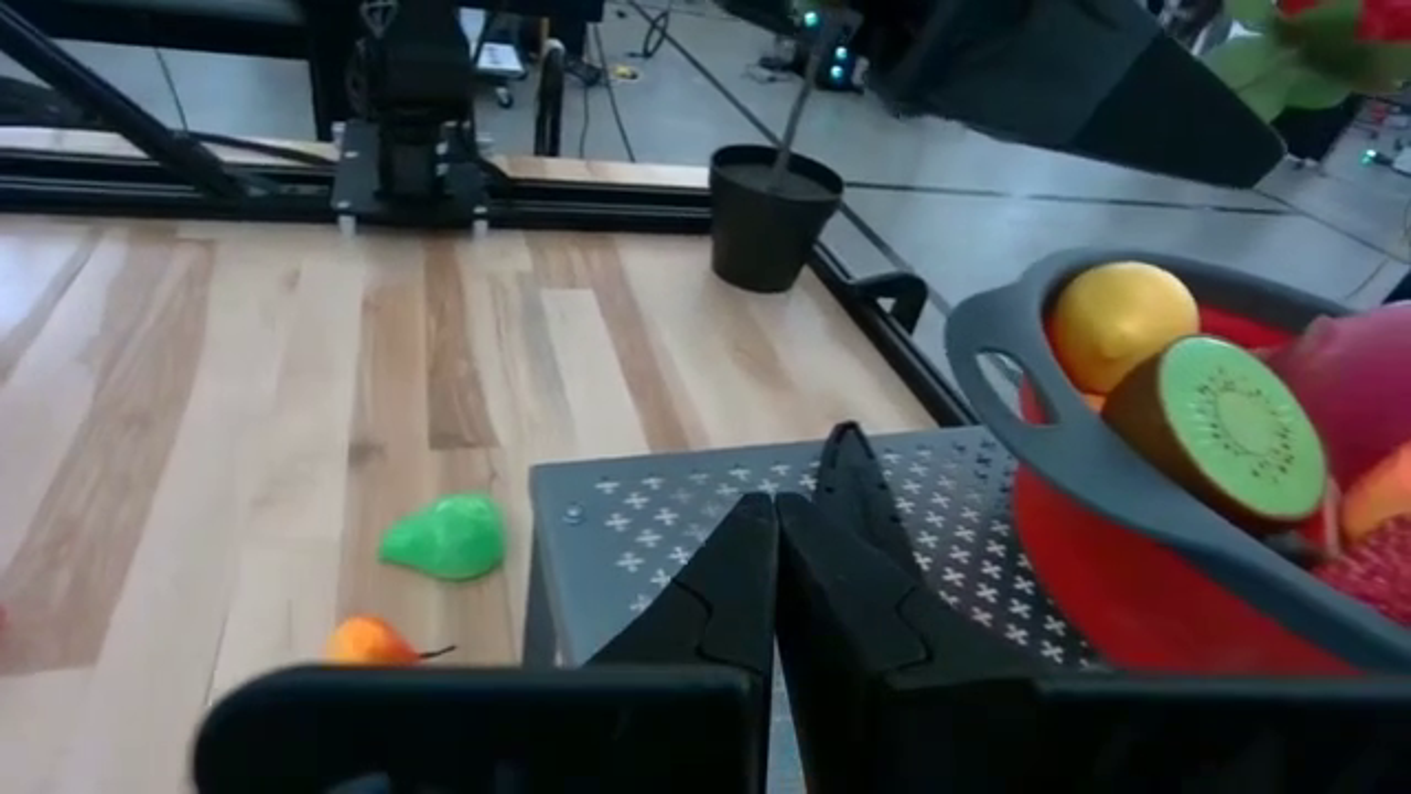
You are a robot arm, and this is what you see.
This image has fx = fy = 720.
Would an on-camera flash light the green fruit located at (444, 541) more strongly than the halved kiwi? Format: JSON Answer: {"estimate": "no"}
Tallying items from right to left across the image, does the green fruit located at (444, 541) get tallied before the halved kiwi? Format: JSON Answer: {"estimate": "no"}
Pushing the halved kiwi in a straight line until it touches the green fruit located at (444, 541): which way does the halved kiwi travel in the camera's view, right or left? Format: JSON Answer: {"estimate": "left"}
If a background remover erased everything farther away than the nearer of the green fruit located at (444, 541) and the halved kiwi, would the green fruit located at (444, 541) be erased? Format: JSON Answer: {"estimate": "yes"}
